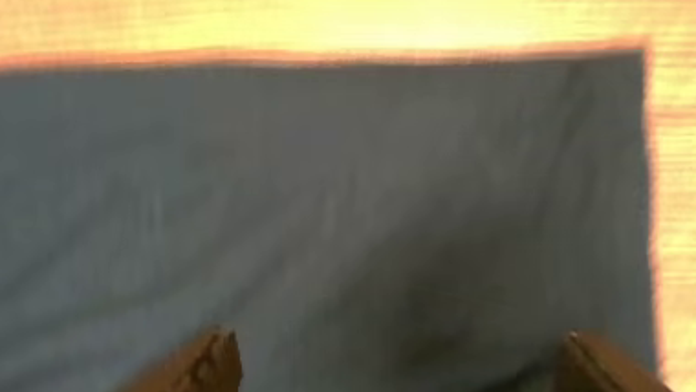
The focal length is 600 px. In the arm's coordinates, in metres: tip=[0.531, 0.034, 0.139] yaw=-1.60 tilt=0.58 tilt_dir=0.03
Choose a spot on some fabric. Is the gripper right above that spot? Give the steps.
Fabric: at (385, 215)
Spot straight below the gripper: (409, 285)
Gap right in the image ≈ -0.010 m
Gap up in the image ≈ 0.028 m
Image right, in the arm's axes = (cos(yaw), sin(yaw)) = (cos(-1.60), sin(-1.60)) = (-0.029, -1.000)
Image up, in the arm's axes = (-sin(yaw), cos(yaw)) = (1.000, -0.029)
Move = gap right · image right + gap up · image up = -0.010 · (-0.029, -1.000) + 0.028 · (1.000, -0.029) = (0.028, 0.009) m
Goal = tip + move = (0.531, 0.034) + (0.028, 0.009) = (0.559, 0.043) m
Length of the move = √(0.028² + 0.009²) = 0.029 m
Lined up (within 0.02 m)? 0.029 ≥ 0.02, so no
